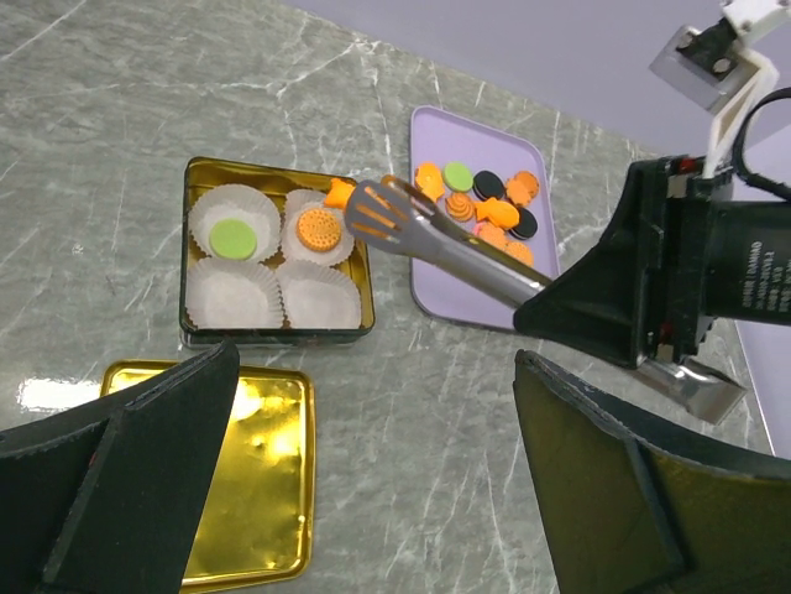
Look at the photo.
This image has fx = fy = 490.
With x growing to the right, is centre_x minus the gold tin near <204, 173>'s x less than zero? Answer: no
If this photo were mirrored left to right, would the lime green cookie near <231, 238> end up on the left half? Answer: no
